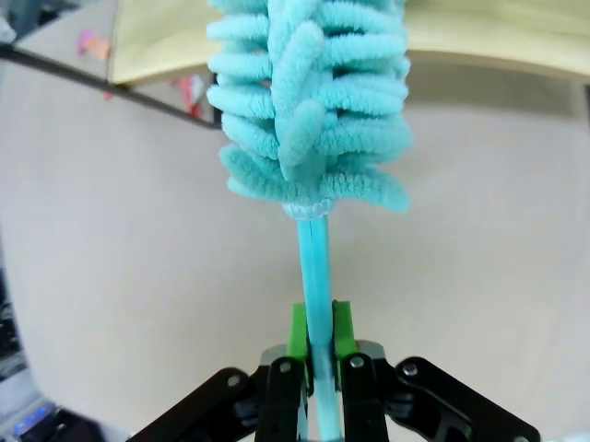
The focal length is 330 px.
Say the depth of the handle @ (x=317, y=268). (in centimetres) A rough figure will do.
12

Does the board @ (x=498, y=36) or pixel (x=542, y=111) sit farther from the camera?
pixel (x=542, y=111)

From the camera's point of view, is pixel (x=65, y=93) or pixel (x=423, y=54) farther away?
pixel (x=65, y=93)

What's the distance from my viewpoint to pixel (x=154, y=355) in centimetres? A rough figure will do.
35

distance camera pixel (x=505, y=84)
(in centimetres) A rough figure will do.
26

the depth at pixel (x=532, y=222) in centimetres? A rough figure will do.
27

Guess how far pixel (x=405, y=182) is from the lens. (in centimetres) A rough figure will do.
29

